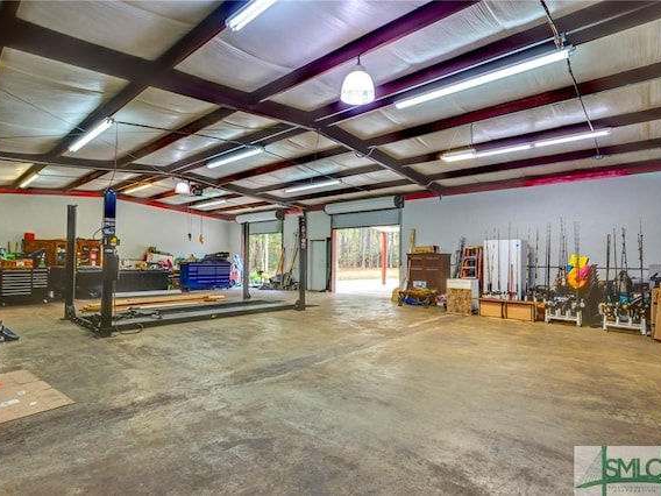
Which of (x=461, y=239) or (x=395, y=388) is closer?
(x=395, y=388)

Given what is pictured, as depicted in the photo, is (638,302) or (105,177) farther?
(105,177)

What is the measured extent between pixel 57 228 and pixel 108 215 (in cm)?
809

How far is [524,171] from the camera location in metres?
7.91

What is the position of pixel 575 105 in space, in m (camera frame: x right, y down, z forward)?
(3.33, -1.94, 4.97)

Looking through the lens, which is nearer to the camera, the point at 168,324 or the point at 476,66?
the point at 476,66

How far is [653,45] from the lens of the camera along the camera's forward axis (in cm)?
366

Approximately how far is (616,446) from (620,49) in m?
3.75

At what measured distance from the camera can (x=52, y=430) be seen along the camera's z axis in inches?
95.0

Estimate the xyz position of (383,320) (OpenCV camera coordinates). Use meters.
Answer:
(1.01, 1.39, 6.89)

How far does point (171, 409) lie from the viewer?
9.09 ft

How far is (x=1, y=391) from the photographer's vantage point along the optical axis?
303 centimetres

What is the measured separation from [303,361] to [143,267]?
31.2ft

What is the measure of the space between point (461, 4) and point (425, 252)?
7.08 m

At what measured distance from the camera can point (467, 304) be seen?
7.92 meters

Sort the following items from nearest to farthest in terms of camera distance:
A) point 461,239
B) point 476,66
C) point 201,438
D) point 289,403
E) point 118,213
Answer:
point 201,438, point 289,403, point 476,66, point 461,239, point 118,213

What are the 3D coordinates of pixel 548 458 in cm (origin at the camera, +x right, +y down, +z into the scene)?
(132, 127, 220)

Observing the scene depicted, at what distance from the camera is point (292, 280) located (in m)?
13.4

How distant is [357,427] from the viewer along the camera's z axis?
2.53m

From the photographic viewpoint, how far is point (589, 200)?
754 centimetres

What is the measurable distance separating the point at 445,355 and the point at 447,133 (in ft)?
12.2

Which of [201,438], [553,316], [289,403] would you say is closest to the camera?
[201,438]

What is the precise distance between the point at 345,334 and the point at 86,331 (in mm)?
4009
